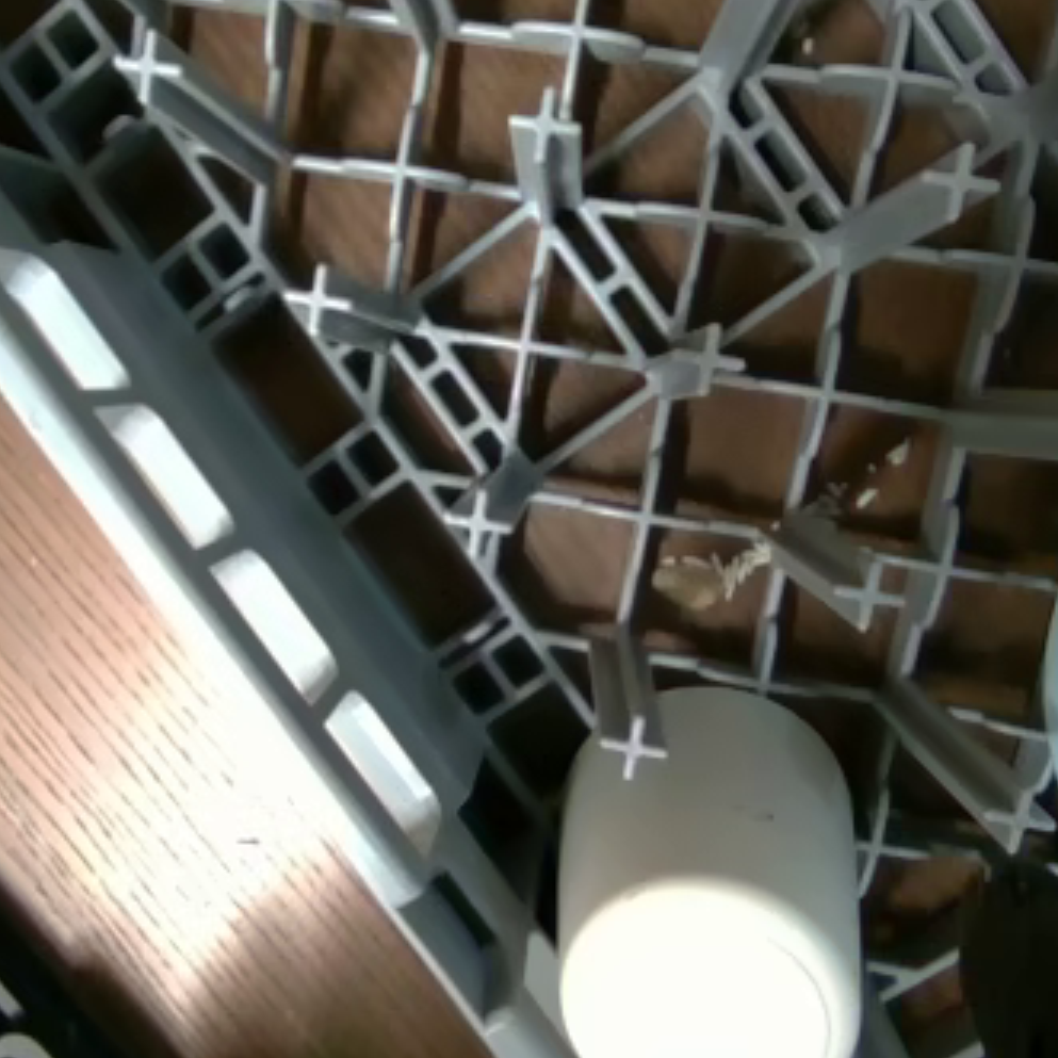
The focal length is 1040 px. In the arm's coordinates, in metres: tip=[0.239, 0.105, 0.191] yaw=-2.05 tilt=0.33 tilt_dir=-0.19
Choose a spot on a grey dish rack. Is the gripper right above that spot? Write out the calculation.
Grey dish rack: pixel (132, 388)
Spot straight below the gripper: (514, 589)
Offset right in the picture ≈ -0.086 m
Offset up in the picture ≈ 0.052 m
Picture right, in the arm's axes = (cos(yaw), sin(yaw)) = (cos(-2.05), sin(-2.05)) = (-0.461, -0.887)
Picture up, in the arm's axes = (-sin(yaw), cos(yaw)) = (0.887, -0.461)
Move = offset right * picture right + offset up * picture up = -0.086 * (-0.461, -0.887) + 0.052 * (0.887, -0.461) = (0.086, 0.052) m
Goal = tip + move = (0.239, 0.105) + (0.086, 0.052) = (0.325, 0.157) m
Length of the move = sqrt(0.086^2 + 0.052^2) = 0.100 m
Lined up (within 0.02 m)? 0.100 >= 0.02, so no
